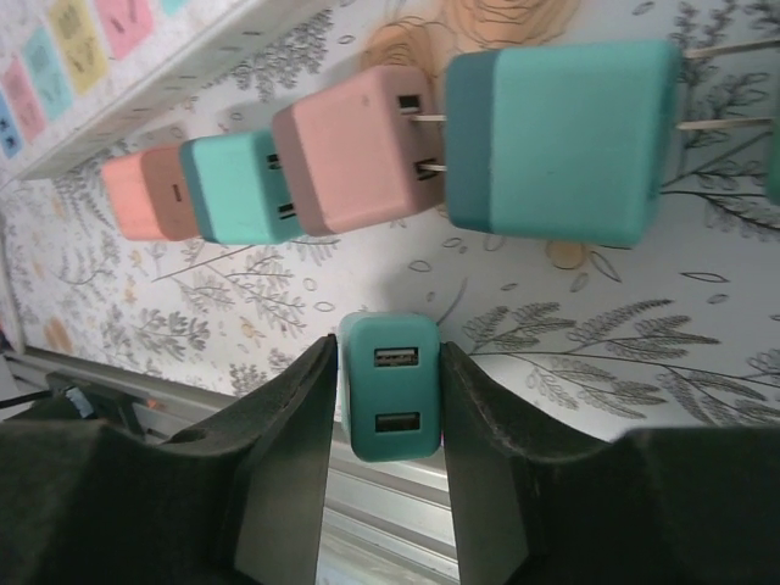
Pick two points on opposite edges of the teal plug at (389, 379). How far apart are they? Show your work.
Physical size ≈ 4.0 cm
Endpoints: (388, 314), (391, 460)
Apparent size = √((391 − 388)² + (460 − 314)²) = 146 px
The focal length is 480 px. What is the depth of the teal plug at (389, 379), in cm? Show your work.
Distance from the camera = focal length × physical size / apparent size = 480 × 4.0 / 146 = 13.2 cm
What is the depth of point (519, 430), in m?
0.079
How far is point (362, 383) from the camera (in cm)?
13.0
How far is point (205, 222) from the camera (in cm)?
18.7
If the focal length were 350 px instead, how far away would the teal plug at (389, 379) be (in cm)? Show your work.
Distance from the camera = focal length × physical size / apparent size = 350 × 4.0 / 146 = 9.6 cm
